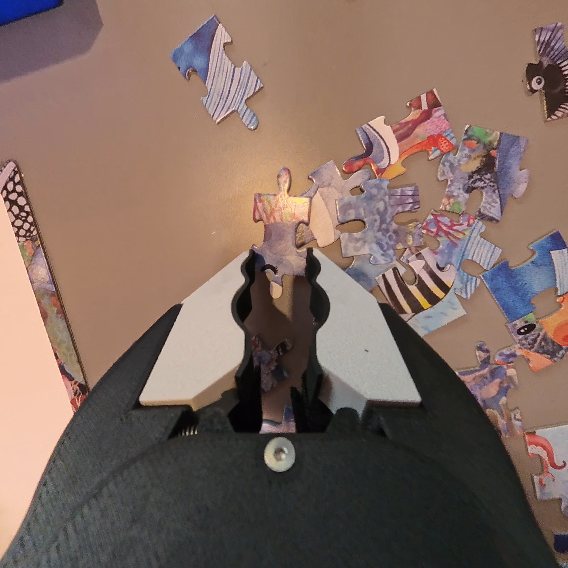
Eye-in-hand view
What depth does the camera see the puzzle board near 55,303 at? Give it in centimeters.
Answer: About 16.6 centimeters.
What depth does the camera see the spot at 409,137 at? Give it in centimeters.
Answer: About 14.2 centimeters.
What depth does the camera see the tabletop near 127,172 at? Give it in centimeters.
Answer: About 15.3 centimeters.
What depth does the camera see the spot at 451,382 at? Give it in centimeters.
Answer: About 6.8 centimeters.
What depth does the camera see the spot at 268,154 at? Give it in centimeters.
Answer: About 14.7 centimeters.
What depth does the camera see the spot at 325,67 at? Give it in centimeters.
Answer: About 13.9 centimeters.
